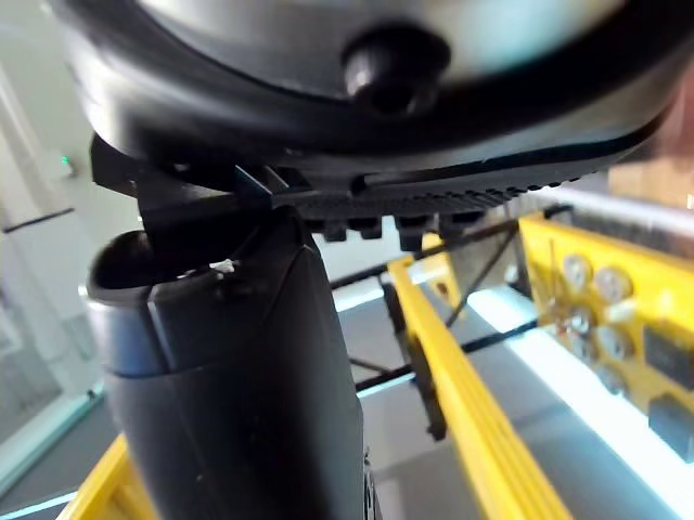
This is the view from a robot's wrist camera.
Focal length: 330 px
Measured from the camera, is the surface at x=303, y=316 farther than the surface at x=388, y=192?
No

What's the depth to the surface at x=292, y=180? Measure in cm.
7.5

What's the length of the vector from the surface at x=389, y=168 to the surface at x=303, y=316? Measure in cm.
3.5

